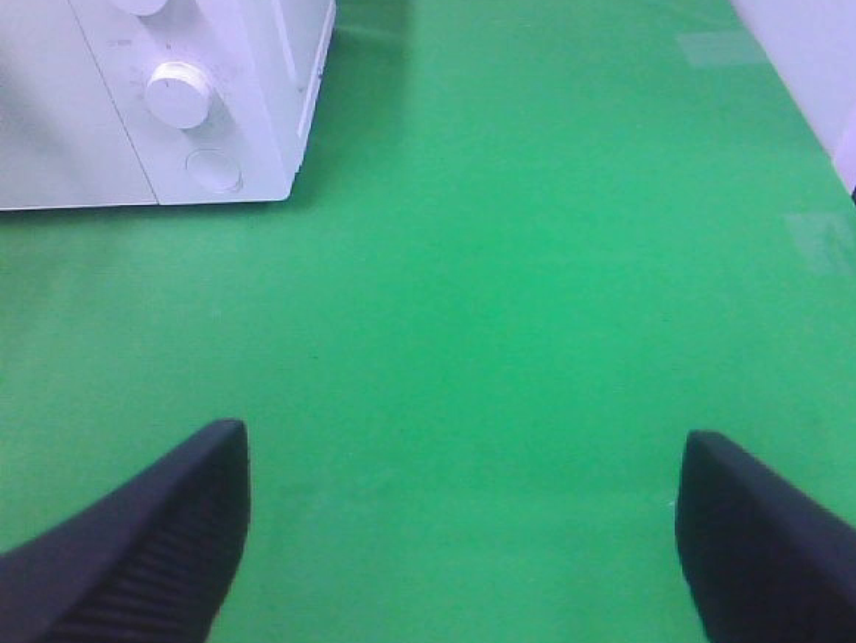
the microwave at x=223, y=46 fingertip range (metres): 0.379
